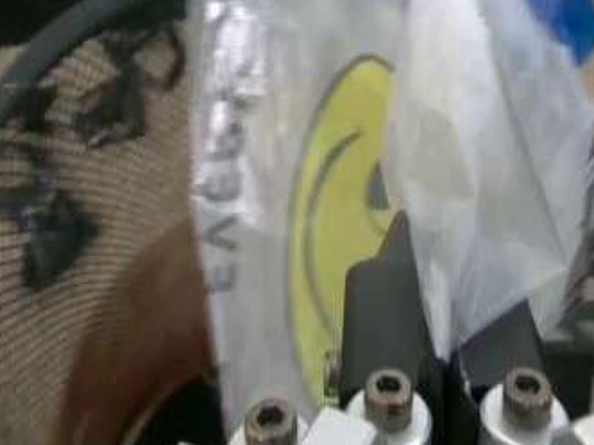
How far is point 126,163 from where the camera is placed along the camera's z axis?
1.564ft

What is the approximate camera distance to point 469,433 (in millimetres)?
95

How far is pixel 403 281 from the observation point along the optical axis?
0.383 ft

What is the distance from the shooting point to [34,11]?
488 millimetres

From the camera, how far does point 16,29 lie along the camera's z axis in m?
0.496

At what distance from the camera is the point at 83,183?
46.6cm

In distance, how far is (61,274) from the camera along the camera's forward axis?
433 millimetres

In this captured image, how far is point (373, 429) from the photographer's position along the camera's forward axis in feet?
0.263
